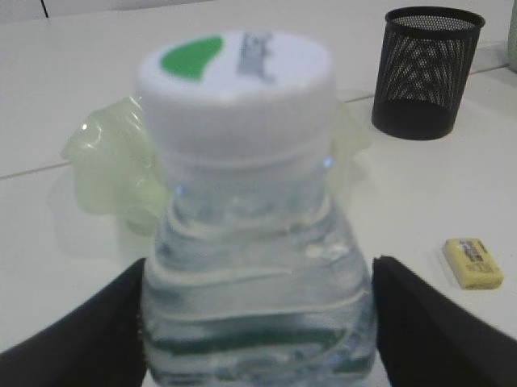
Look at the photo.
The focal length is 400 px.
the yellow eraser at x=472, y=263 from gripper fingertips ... 17 cm
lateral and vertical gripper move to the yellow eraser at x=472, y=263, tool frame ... 13 cm to the right, 6 cm down
